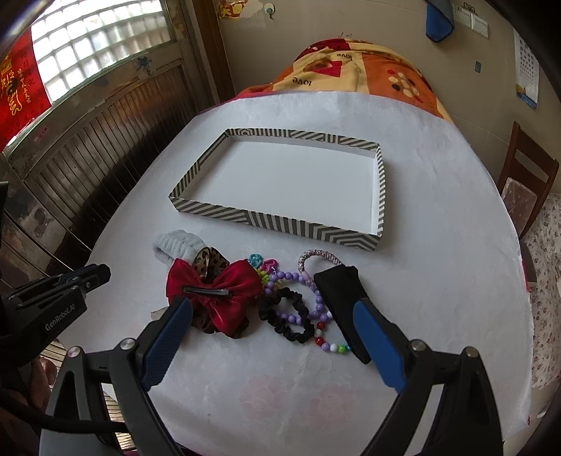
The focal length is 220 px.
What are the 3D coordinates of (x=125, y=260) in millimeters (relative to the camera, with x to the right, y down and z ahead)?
(-250, 36, 308)

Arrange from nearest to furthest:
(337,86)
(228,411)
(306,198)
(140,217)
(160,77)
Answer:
(228,411)
(306,198)
(140,217)
(337,86)
(160,77)

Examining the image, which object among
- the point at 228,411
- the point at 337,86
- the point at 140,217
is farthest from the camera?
the point at 337,86

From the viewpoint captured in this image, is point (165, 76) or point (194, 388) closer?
point (194, 388)

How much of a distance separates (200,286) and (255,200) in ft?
0.56

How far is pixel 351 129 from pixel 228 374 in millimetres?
493

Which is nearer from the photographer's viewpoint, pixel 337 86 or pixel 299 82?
pixel 337 86

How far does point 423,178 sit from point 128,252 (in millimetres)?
565

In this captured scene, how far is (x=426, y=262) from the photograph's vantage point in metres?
0.24

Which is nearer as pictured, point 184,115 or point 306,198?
point 306,198

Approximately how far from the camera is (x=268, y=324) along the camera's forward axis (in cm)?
23.1

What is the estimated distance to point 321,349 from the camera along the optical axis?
207 millimetres

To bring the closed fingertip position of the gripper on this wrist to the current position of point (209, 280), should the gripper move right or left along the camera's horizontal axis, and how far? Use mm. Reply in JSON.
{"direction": "left", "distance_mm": 70}

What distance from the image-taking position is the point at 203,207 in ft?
1.02

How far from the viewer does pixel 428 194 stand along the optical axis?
30.6cm

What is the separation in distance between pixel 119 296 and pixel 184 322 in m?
0.27

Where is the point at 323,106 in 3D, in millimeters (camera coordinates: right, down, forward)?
(124, -318, 430)

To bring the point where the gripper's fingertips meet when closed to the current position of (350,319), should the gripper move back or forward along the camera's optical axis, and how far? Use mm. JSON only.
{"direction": "forward", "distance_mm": 61}

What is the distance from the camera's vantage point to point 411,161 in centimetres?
35.8

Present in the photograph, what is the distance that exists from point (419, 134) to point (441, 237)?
0.28 meters

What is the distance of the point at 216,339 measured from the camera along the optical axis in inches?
8.93

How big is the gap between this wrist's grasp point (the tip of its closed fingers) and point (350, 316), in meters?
0.11

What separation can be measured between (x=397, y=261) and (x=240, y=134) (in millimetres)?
400

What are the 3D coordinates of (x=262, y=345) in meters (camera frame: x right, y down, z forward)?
(-0.009, 0.117, 0.218)

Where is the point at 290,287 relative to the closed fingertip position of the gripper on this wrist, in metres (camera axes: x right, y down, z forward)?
(0.022, 0.021, 0.123)

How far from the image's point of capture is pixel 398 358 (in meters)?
0.06

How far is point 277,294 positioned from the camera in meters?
0.23
